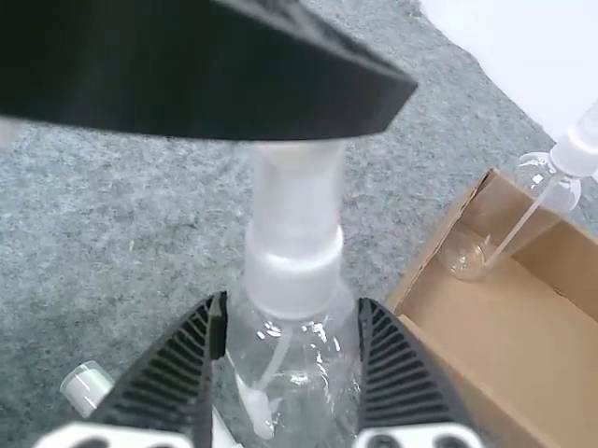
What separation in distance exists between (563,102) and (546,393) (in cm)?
34.2

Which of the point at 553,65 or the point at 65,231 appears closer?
the point at 65,231

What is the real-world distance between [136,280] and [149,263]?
0.011 meters

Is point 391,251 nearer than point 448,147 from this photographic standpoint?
Yes

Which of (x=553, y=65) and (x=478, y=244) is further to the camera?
(x=553, y=65)

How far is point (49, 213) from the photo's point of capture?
0.742ft

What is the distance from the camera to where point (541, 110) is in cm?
49.1

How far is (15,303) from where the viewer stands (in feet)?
0.658

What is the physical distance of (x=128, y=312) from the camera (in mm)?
212

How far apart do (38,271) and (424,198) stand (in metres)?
0.253

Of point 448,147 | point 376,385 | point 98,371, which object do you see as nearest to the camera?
point 376,385

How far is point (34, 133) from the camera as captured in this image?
247 millimetres

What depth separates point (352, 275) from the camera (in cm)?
26.8

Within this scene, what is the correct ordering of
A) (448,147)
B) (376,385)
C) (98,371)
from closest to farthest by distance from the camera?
(376,385)
(98,371)
(448,147)

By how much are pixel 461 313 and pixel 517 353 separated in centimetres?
4.7

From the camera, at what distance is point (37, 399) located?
184mm

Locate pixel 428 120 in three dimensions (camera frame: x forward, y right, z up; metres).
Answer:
(0.384, 0.110, 0.095)

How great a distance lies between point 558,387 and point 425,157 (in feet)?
0.633

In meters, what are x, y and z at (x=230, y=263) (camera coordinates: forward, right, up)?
(0.240, -0.044, -0.022)

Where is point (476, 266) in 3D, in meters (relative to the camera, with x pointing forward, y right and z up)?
(0.309, 0.124, -0.030)

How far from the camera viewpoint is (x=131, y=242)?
230 mm

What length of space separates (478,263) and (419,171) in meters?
0.084

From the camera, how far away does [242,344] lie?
0.406 feet
